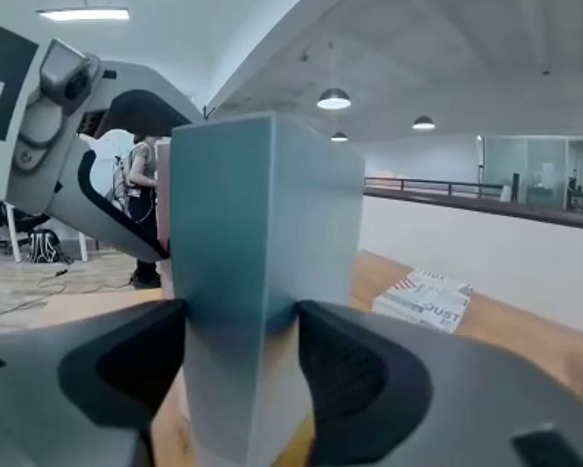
Ranking the grey-blue box @ (263, 244) and the surface at (87, 266) by depth, the farther comes out as the surface at (87, 266).
The z-distance from the camera to the surface at (46, 146) is 6.5 cm.
The depth at the surface at (184, 5) is 177.2 cm.
